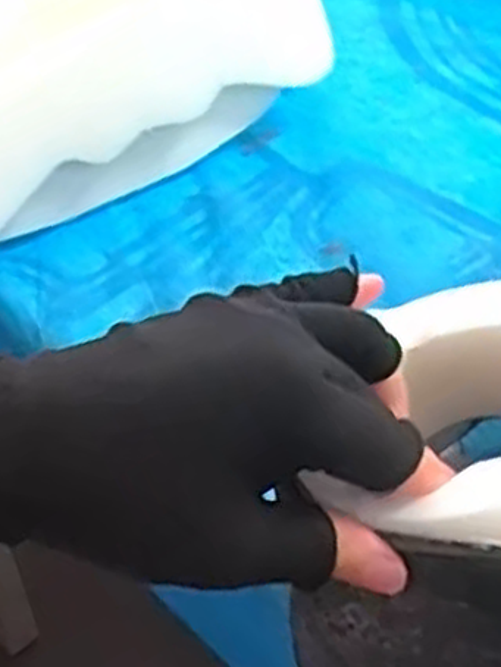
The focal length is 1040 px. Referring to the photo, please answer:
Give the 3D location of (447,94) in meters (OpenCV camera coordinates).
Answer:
(0.133, -0.162, 0.694)

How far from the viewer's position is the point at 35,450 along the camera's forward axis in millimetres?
295

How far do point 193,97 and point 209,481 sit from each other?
353mm

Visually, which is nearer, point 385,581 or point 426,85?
point 385,581

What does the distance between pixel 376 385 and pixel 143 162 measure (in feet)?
1.03

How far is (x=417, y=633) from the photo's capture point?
0.32 meters

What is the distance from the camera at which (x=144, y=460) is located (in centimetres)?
29.9

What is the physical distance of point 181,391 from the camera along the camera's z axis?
0.30 metres

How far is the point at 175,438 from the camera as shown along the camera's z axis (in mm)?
299

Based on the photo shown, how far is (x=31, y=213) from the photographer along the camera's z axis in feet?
1.92

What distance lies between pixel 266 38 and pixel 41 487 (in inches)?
15.92

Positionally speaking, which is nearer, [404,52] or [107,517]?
[107,517]

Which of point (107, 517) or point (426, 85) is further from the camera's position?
point (426, 85)

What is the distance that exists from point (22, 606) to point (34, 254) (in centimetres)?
70.8

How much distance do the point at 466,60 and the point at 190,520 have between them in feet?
1.72

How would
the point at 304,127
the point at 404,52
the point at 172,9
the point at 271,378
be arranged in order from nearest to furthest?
the point at 271,378
the point at 172,9
the point at 304,127
the point at 404,52

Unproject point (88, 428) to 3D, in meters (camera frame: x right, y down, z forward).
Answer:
(-0.045, 0.026, 0.296)

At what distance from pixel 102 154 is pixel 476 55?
11.94 inches

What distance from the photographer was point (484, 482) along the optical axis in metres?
0.31

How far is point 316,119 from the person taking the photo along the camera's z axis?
2.223 ft

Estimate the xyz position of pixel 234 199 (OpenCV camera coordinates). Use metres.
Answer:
(-0.010, -0.080, 0.618)

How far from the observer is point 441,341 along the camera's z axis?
35.9 centimetres

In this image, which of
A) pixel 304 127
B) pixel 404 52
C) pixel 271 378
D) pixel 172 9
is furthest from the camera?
pixel 404 52
